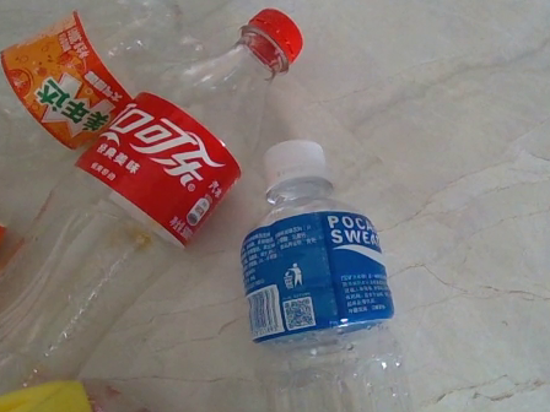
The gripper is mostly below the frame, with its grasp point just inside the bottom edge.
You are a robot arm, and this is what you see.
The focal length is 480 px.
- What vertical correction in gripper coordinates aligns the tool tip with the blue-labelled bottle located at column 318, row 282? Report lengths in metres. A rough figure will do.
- Move the gripper 0.03 metres down.
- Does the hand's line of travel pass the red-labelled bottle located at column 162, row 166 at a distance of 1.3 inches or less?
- No.
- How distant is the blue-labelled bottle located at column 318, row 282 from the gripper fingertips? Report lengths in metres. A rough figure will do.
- I'd put it at 0.10 metres.
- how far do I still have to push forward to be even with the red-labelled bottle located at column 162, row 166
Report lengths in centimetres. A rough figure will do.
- The red-labelled bottle located at column 162, row 166 is 13 centimetres ahead.
